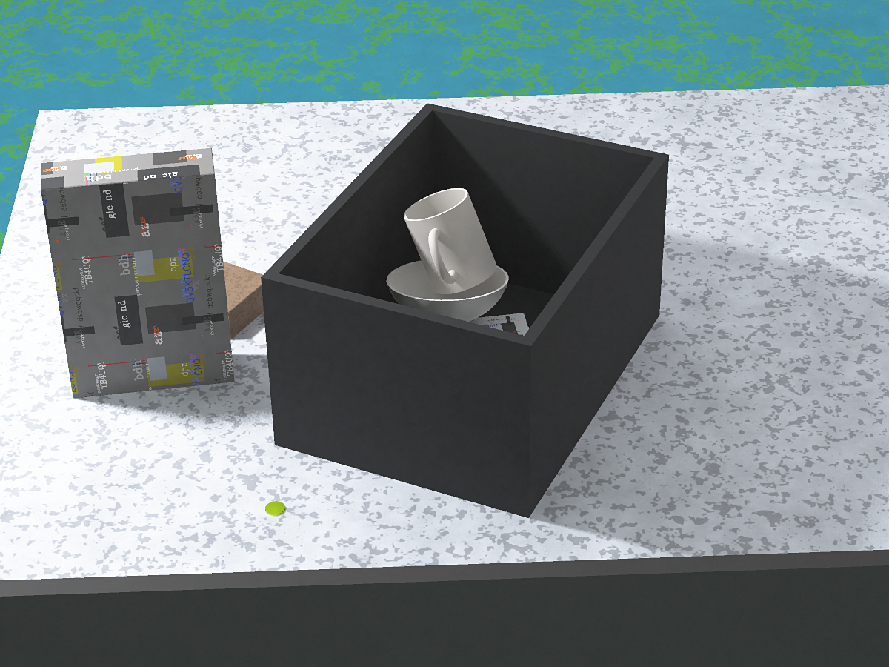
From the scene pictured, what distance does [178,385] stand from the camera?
2.229 meters

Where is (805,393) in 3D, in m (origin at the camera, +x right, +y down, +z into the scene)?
(0.405, 0.068, 2.206)

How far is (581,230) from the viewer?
2299mm

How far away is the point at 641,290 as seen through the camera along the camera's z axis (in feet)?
7.338

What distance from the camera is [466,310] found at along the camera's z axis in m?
2.150

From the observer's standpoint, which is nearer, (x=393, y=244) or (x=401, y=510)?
(x=401, y=510)

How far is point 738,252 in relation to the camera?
8.015ft

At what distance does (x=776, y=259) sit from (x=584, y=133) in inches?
15.11

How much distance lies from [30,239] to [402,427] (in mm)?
688

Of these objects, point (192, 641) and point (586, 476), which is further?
point (586, 476)

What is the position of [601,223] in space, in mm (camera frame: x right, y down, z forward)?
(182, -127, 2281)

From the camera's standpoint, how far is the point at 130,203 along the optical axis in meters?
2.084

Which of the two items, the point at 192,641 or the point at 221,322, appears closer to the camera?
the point at 192,641

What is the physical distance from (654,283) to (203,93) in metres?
2.044

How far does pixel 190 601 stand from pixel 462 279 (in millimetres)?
630

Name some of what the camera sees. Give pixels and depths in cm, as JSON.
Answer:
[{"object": "mug", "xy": [450, 241], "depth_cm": 216.2}, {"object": "coin", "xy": [275, 508], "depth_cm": 205.6}]

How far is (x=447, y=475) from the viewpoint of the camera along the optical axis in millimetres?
2057

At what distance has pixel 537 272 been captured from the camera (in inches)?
92.95
